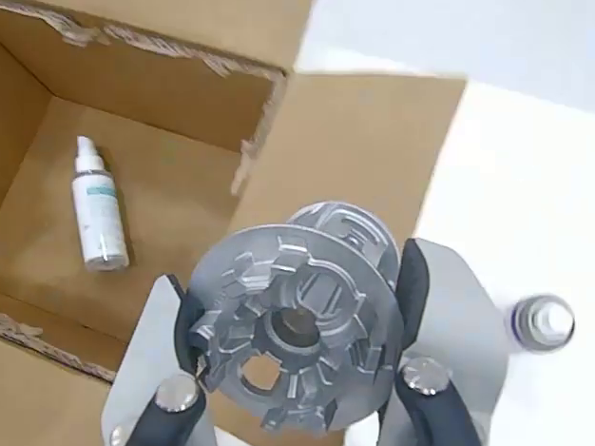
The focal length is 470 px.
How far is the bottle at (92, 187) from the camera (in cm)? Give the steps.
Physical span ~ 13.0 cm
Endpoints: (83, 136), (108, 269)
Span in pixels = sqrt((108 - 83)**2 + (269 - 136)**2) = 135 px
Depth = focal length * physical span / span in pixels = 470 * 13.0 / 135 = 45.3 cm
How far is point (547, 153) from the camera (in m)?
0.457
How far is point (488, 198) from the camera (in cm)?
45.3
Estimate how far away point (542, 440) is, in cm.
40.1
